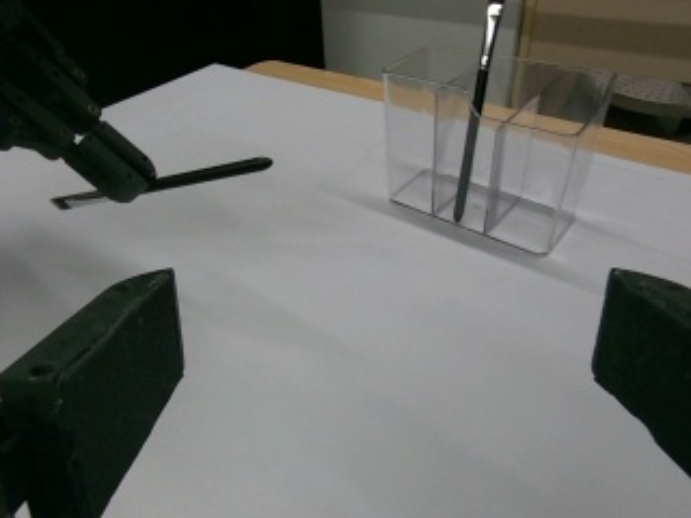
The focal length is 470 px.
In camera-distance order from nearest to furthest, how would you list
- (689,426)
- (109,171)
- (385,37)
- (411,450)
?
(689,426), (411,450), (109,171), (385,37)

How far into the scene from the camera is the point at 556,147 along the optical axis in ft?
0.84

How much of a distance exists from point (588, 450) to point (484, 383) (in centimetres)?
5.3

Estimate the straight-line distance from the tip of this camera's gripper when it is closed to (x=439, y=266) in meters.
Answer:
0.20

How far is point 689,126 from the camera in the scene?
162.8 centimetres

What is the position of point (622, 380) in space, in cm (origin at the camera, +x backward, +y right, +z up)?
(-8.8, 5.2, -2.3)

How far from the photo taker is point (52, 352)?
64 millimetres

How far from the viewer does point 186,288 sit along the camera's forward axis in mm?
310

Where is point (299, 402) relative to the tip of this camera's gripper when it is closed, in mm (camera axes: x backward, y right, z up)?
(-125, -32, -66)

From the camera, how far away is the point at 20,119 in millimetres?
221

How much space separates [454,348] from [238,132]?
343 millimetres

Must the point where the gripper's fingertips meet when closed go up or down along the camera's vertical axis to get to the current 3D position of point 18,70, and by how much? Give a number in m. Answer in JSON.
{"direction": "up", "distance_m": 0.101}

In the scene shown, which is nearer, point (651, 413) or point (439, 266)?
point (651, 413)

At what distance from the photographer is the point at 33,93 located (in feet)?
0.79

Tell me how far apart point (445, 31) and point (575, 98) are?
4.469ft

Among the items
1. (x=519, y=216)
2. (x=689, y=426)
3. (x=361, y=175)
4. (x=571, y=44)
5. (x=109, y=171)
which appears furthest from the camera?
(x=571, y=44)

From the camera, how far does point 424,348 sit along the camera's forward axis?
0.26 metres

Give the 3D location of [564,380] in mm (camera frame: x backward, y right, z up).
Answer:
(-234, 109, -61)

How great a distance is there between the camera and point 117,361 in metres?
0.07

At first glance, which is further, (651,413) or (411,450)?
(411,450)

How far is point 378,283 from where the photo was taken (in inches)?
11.75

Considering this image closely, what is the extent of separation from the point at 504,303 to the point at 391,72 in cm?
16.5

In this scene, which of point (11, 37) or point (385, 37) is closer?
point (11, 37)

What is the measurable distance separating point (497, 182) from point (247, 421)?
20.2cm

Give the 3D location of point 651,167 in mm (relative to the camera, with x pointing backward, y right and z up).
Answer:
(-375, 245, 74)

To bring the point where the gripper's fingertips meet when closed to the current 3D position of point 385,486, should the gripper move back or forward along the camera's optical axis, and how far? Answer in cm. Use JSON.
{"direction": "forward", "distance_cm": 8.9}
